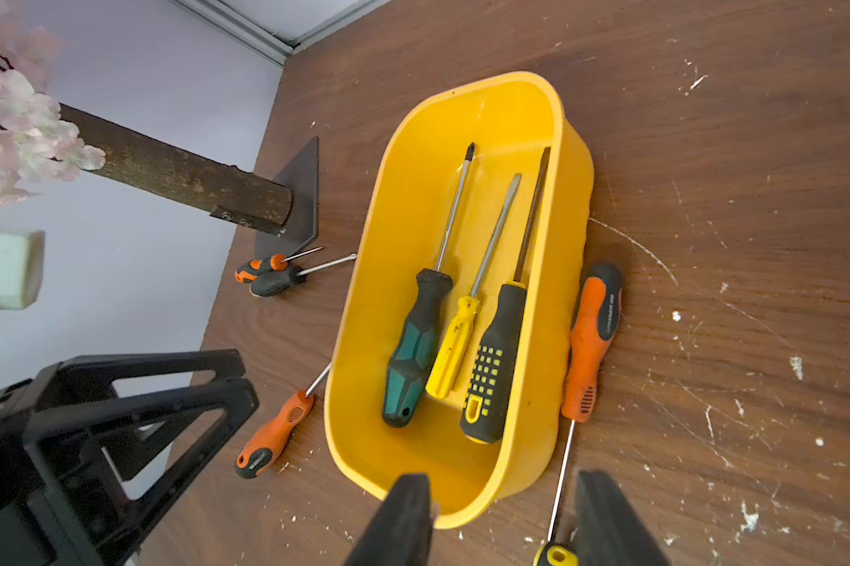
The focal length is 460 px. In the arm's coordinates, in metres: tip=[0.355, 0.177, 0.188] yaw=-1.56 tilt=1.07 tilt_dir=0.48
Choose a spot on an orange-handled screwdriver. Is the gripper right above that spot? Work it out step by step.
Orange-handled screwdriver: at (593, 337)
Going straight down, the gripper lands at: (718, 485)
Offset right in the picture ≈ -0.044 m
Offset up in the picture ≈ 0.068 m
Picture right, in the arm's axes = (cos(yaw), sin(yaw)) = (cos(-1.56), sin(-1.56)) = (0.011, -1.000)
Picture up, in the arm's axes = (-sin(yaw), cos(yaw)) = (1.000, 0.011)
Move = offset right * picture right + offset up * picture up = -0.044 * (0.011, -1.000) + 0.068 * (1.000, 0.011) = (0.068, 0.045) m
Target = tip + move = (0.355, 0.177) + (0.068, 0.045) = (0.423, 0.222) m
Length of the move = sqrt(0.068^2 + 0.045^2) = 0.082 m
Lined up (within 0.02 m)? 0.082 >= 0.02, so no
